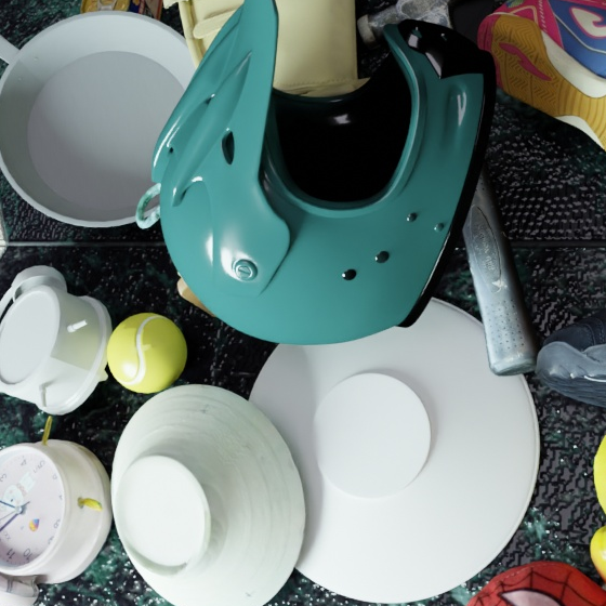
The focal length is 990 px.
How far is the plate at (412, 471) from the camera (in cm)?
72.9
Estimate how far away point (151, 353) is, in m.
0.781
